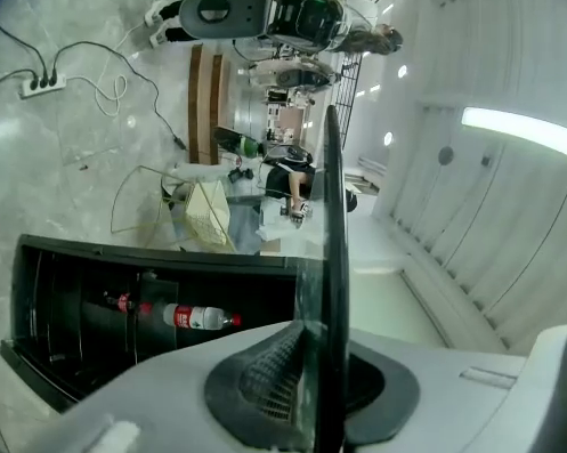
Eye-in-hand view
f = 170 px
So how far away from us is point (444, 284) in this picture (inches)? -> approximately 52 in
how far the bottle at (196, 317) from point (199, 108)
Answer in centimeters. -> approximately 186 cm
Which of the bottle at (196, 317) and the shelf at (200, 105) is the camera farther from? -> the shelf
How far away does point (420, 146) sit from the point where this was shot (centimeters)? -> approximately 198 cm
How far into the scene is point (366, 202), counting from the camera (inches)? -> approximately 137 in
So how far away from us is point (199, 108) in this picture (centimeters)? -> approximately 147 cm
